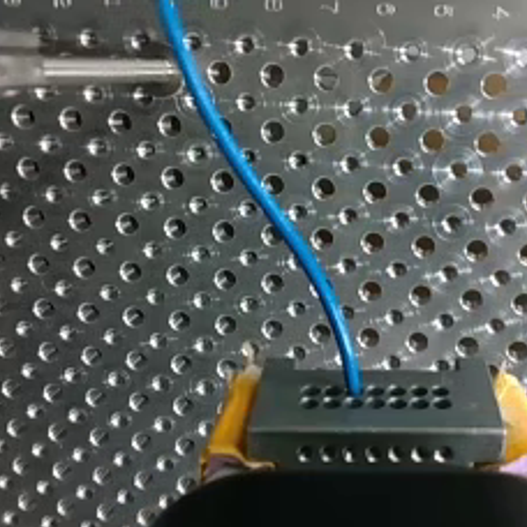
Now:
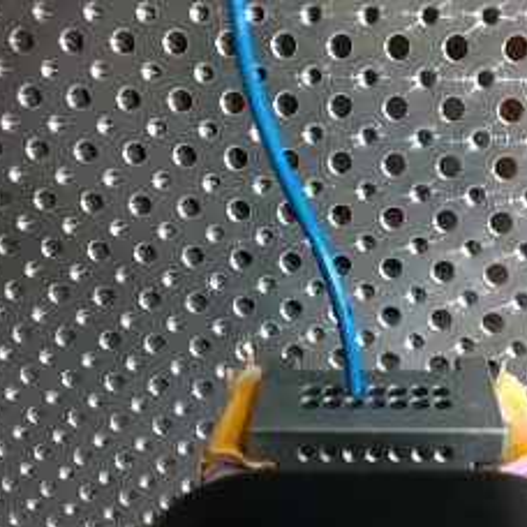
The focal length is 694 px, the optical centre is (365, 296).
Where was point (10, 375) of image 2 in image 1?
out of view
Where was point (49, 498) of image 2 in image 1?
out of view
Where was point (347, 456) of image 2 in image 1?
moved
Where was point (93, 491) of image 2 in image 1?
out of view
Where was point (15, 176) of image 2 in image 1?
out of view
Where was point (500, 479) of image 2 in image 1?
on the gripper
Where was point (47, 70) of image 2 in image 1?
out of view
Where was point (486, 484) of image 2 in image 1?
on the gripper
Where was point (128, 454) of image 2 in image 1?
out of view
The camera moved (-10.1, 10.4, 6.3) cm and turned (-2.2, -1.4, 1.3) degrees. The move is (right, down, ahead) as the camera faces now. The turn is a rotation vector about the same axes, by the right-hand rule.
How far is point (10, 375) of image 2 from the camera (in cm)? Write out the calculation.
In image 1: out of view, so can't triangulate
Estimated depth: about 31.2 cm
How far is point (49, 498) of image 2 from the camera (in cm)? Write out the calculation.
In image 1: out of view, so can't triangulate
Estimated depth: about 33.3 cm
